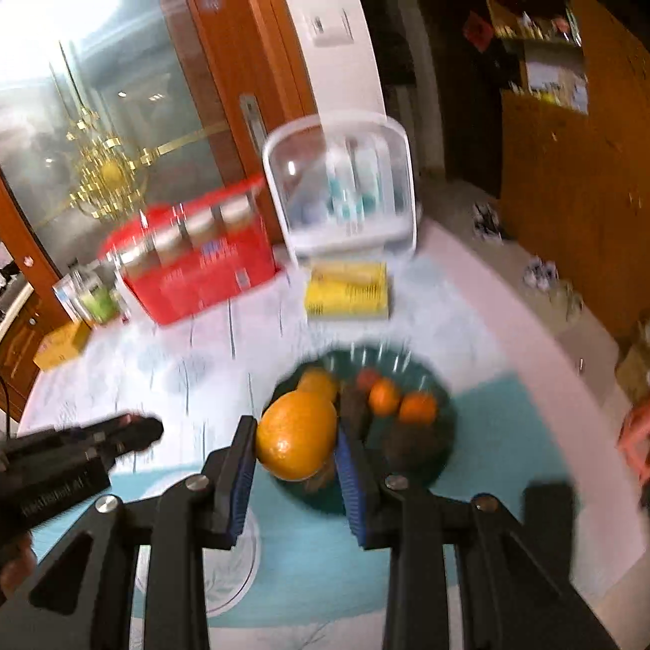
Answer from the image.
1. Not the length, the width: how wide is the large yellow fruit at (295, 441)?
2.9 cm
2. how far away is the dark green plate at (406, 369) from the camera in this shot
38.6 cm
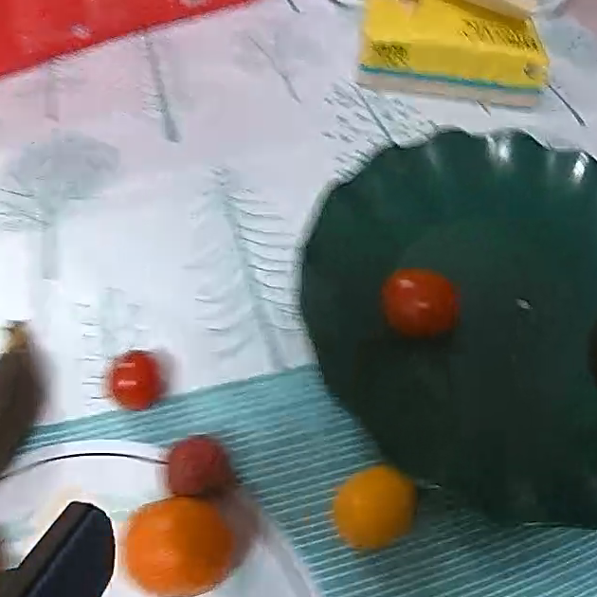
3. Not the length, the width: how wide is the small red tomato at (420, 303)?
3.5 cm
4. how far away is the small red tomato at (420, 303) from the camera in this shot
26.5 cm
